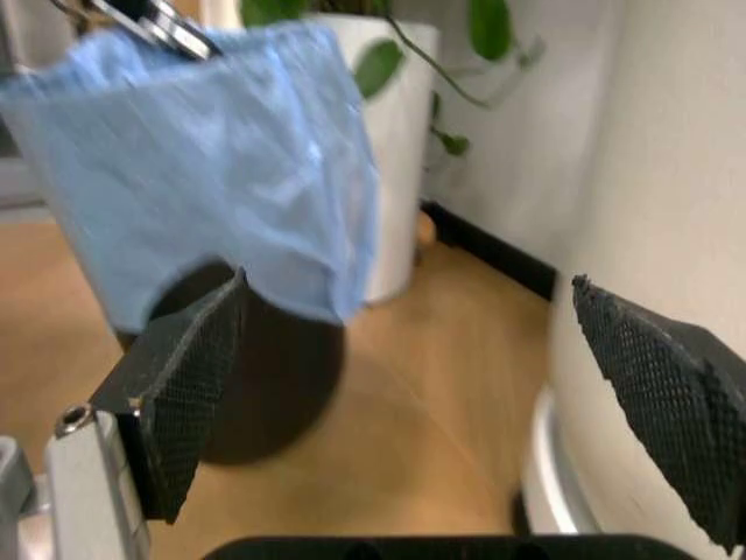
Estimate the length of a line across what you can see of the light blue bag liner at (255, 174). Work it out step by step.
Actual size: about 21.2 cm
Endpoints: (44, 185), (374, 168)
Size in pixels = sqrt((374 - 44)^2 + (185 - 168)^2) = 330 px
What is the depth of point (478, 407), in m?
0.609
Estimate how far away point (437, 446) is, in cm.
54.7
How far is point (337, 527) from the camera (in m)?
0.447
